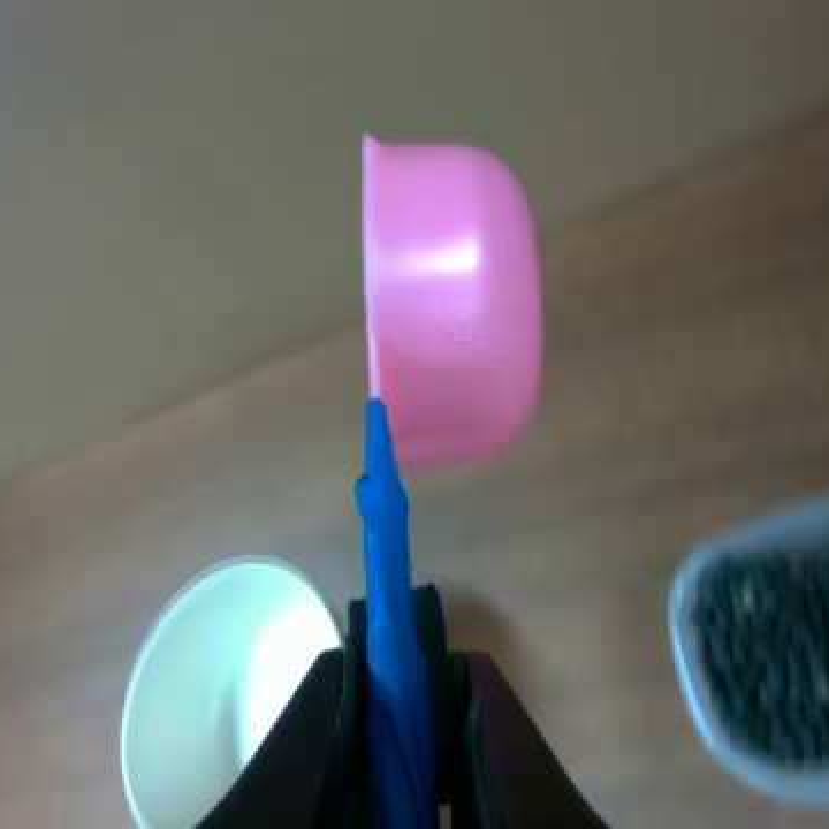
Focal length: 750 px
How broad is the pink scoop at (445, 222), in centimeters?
approximately 3.3 cm
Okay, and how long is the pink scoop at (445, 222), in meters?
approximately 0.063 m
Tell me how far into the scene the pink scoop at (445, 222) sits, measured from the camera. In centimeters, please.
approximately 13.9 cm
